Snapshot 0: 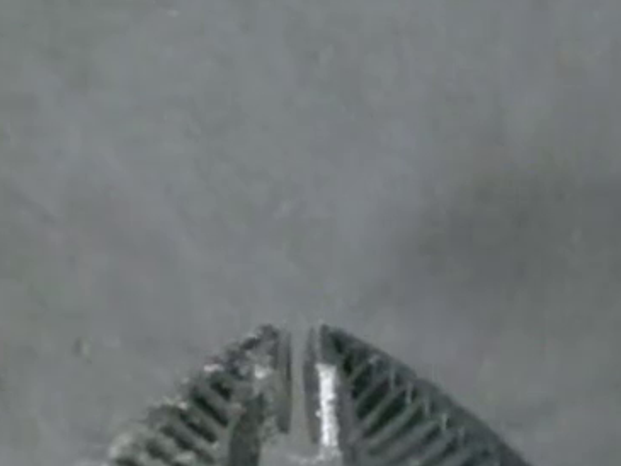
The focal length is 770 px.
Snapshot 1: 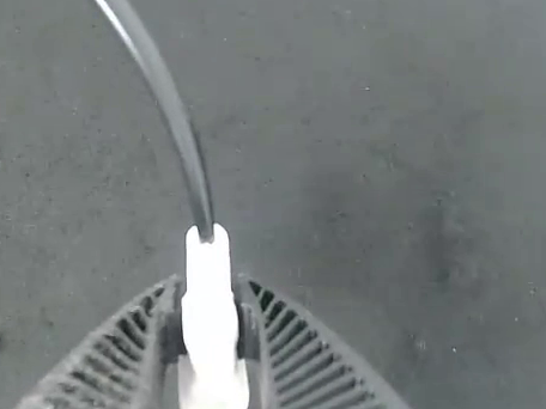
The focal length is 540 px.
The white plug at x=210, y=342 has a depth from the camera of 5 inches.
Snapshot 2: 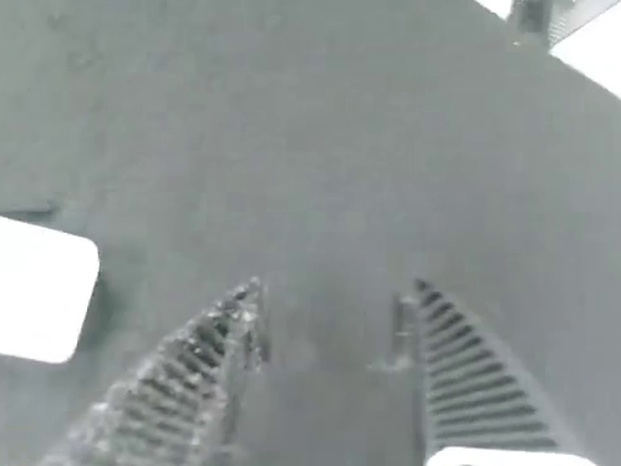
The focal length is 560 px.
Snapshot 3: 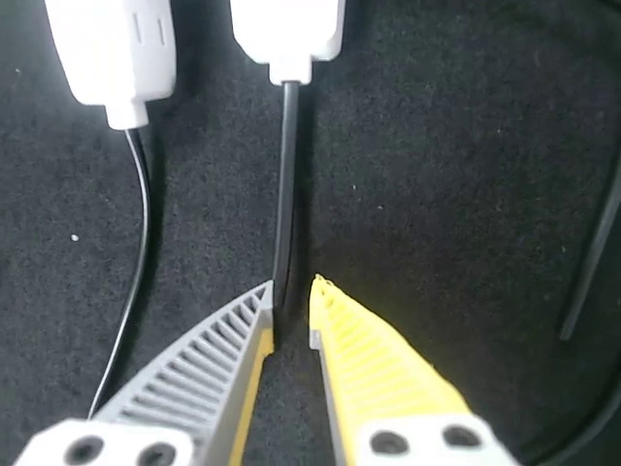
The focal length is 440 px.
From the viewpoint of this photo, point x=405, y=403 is 3 inches away.
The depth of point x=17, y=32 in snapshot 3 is 6 inches.
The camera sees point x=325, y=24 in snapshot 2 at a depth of 9 inches.
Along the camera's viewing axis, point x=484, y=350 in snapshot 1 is 9 inches out.
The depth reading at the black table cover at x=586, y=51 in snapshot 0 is 6 inches.
